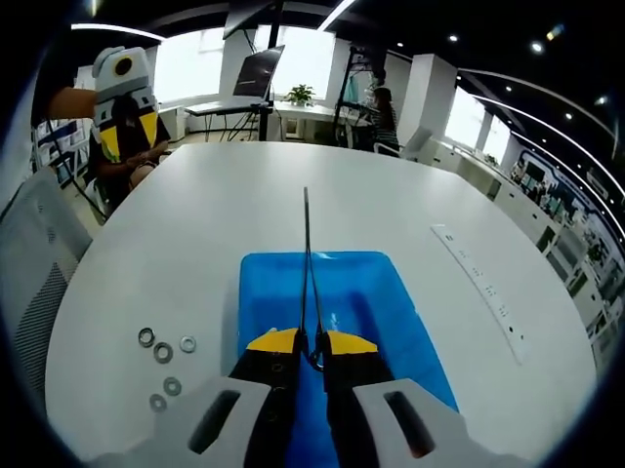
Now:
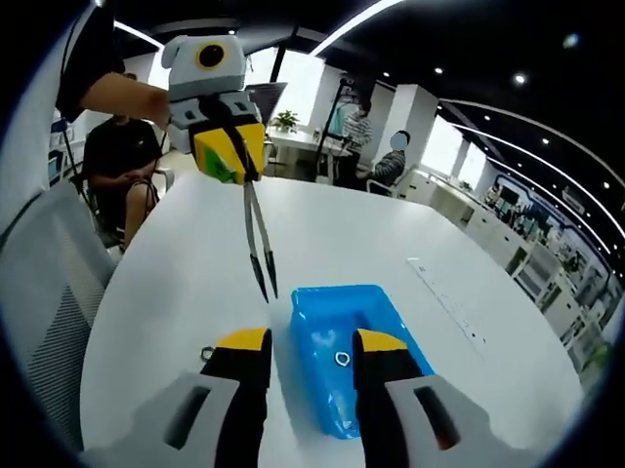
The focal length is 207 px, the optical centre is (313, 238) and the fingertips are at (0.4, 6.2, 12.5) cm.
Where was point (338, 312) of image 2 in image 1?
[333, 286]
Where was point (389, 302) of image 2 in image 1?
[397, 276]
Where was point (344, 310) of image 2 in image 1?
[339, 284]
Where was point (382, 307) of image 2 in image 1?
[387, 282]
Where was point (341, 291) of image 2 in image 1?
[337, 258]
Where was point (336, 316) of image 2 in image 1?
[331, 291]
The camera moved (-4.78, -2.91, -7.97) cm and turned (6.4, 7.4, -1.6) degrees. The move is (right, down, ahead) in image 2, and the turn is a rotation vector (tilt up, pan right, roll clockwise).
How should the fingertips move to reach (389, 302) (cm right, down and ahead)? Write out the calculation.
In image 1: (397, 276)
Lens distortion: too large to triangulate
Depth by eye: about 23.9 cm
Right of the camera: about 9.5 cm
Down from the camera: about 8.1 cm
From the fingertips = (right, down, depth) - fingertips = (9.5, 8.1, 23.9) - (0.4, 6.2, 12.5) = (9.1, 1.9, 11.4) cm
If I closed now, would that point be between the fingertips? no
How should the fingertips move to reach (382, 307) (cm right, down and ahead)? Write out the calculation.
In image 1: (387, 282)
Lens distortion: too large to triangulate
Depth by eye: about 24.7 cm
Right of the camera: about 8.9 cm
Down from the camera: about 9.0 cm
From the fingertips = (right, down, depth) - fingertips = (8.9, 9.0, 24.7) - (0.4, 6.2, 12.5) = (8.5, 2.8, 12.2) cm
If I closed now, would that point be between the fingertips? no
